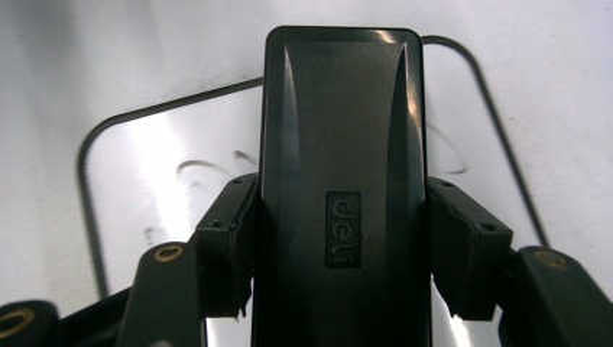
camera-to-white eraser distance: not in this picture
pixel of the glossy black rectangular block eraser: (343, 180)
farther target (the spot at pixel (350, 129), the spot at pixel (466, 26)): the spot at pixel (466, 26)
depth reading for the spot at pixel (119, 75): 128 millimetres
